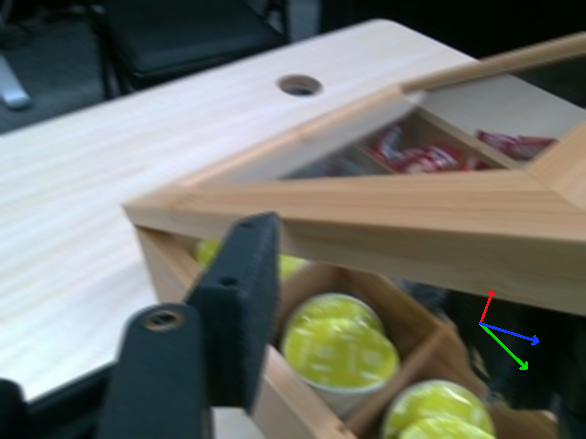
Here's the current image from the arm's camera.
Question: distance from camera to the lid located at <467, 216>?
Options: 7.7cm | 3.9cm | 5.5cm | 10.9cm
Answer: 7.7cm

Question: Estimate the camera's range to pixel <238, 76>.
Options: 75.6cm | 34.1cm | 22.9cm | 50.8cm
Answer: 50.8cm

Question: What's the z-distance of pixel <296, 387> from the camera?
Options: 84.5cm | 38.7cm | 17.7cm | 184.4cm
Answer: 17.7cm

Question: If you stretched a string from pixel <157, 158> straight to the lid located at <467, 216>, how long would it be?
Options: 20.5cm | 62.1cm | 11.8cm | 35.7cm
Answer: 35.7cm

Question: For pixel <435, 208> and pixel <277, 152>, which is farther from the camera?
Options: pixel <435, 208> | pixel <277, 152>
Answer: pixel <277, 152>

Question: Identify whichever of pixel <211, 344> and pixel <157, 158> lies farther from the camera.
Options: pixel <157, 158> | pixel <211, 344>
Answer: pixel <157, 158>

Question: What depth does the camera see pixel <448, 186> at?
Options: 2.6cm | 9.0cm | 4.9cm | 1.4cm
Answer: 9.0cm

